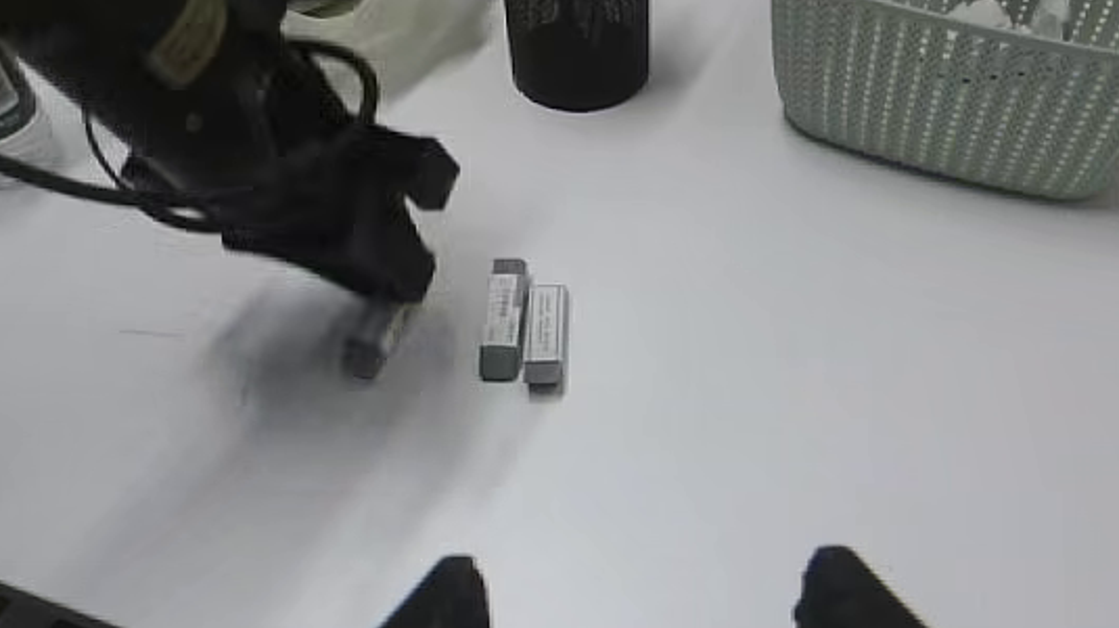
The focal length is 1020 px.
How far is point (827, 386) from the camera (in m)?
0.43
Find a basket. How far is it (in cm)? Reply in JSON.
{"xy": [902, 82], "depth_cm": 47.5}
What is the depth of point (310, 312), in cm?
45.1
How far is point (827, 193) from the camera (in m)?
0.51
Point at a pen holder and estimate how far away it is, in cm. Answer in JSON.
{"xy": [578, 9], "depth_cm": 50.3}
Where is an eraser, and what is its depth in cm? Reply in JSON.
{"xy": [509, 289], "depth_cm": 45.4}
